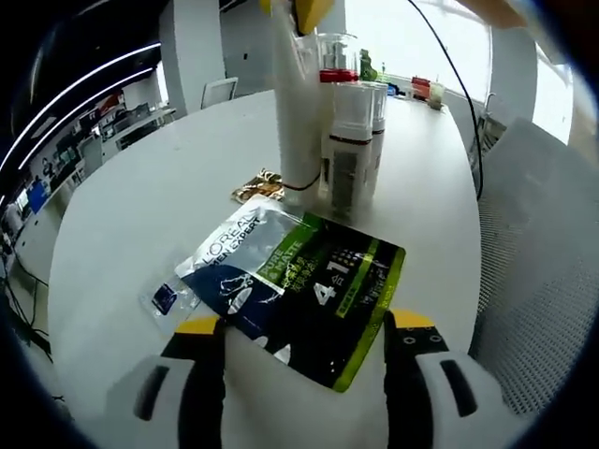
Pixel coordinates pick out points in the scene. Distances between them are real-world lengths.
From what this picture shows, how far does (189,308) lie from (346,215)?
15.2 centimetres

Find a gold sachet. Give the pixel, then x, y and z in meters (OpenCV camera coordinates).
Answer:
(259, 186), at (-0.052, -0.044, 0.228)

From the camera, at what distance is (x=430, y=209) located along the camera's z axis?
0.190 metres

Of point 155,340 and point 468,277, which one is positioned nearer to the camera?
point 155,340

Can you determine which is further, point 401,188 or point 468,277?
point 401,188

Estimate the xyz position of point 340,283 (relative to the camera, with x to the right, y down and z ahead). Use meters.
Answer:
(0.026, 0.042, 0.133)

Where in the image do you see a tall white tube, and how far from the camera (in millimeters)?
(298, 112), 118 millimeters

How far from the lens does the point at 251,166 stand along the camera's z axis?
0.272 metres

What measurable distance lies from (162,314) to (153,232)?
0.370 ft

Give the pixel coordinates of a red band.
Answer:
[348, 140]

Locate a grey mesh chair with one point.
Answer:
[548,281]

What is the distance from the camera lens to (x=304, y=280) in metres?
0.136

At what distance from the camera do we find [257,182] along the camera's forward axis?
0.234 meters

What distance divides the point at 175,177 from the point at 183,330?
0.933 feet

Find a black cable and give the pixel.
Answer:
[460, 81]

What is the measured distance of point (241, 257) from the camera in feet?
0.506

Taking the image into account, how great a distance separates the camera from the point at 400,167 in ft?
0.840

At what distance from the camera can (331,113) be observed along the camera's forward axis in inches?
4.96

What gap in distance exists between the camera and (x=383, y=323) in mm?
111

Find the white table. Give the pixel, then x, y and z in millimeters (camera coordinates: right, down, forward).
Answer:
(140, 206), at (-250, -27, 226)

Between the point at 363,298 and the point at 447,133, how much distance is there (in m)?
0.595

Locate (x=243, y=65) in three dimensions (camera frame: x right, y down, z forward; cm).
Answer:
(-97.5, -256.6, 234.6)
